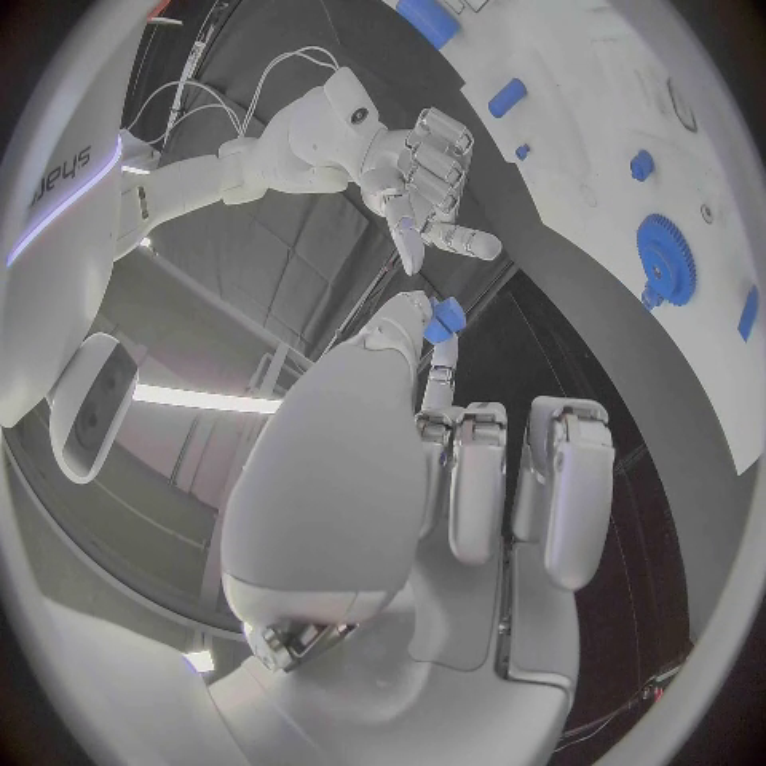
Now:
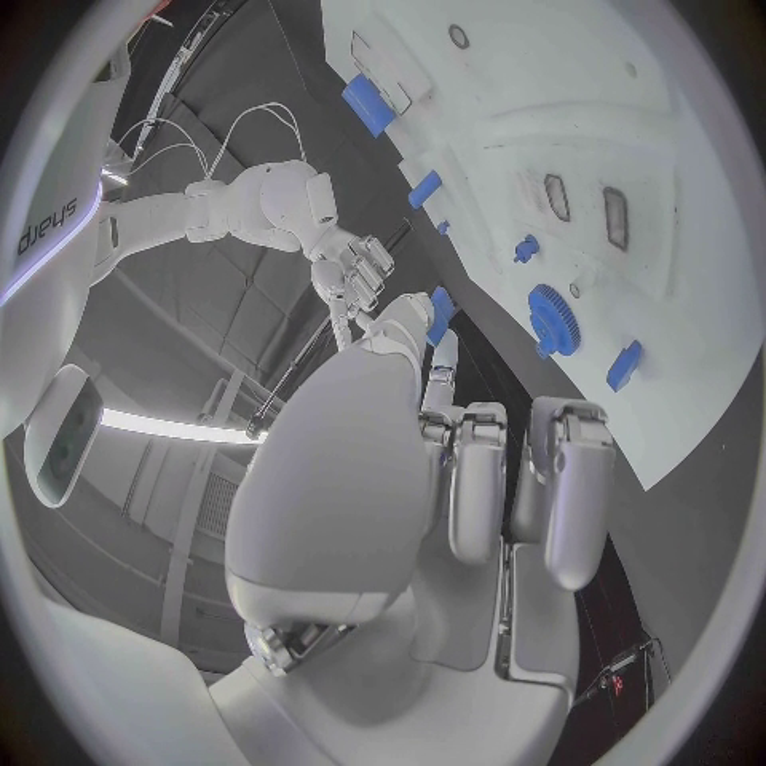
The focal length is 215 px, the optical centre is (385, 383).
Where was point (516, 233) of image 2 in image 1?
[624, 151]
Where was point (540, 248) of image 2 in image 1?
[656, 166]
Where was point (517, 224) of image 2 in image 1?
[631, 135]
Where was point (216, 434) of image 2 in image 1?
[261, 406]
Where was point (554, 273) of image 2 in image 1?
[673, 198]
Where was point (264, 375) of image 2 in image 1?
[308, 346]
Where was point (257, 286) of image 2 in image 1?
[300, 255]
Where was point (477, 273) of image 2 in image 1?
[555, 214]
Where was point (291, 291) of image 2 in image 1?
[334, 258]
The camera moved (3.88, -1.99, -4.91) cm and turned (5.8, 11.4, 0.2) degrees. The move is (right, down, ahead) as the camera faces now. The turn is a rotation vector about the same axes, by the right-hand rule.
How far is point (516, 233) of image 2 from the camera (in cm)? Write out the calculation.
In image 1: (624, 151)
Lens distortion: too large to triangulate
Depth by eye ≈ 15.1 cm
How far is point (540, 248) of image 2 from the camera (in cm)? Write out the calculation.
In image 1: (656, 166)
Lens distortion: too large to triangulate
Depth by eye ≈ 13.2 cm
